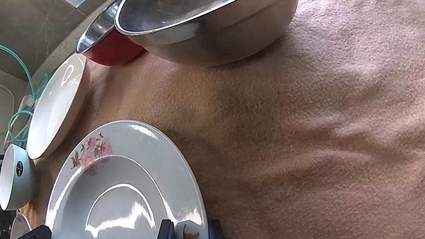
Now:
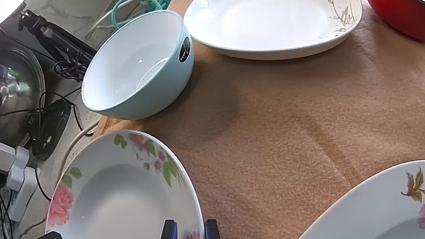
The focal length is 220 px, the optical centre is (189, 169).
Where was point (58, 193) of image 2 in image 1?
out of view
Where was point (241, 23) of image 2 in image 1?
[54, 123]
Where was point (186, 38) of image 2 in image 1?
[18, 162]
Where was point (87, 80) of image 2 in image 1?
[1, 193]
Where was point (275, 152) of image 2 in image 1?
hidden
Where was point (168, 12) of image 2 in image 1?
[12, 146]
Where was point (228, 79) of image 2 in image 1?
[49, 168]
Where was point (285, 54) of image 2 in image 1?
[50, 149]
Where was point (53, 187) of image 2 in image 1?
out of view
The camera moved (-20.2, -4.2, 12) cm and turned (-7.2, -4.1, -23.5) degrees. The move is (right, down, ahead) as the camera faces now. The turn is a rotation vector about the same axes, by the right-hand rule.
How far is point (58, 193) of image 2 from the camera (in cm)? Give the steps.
In image 1: out of view, so can't triangulate
Depth by eye ~ 19.6 cm
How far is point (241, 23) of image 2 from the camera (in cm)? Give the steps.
In image 1: (54, 123)
Lens distortion: too large to triangulate
Depth by eye ~ 18.8 cm
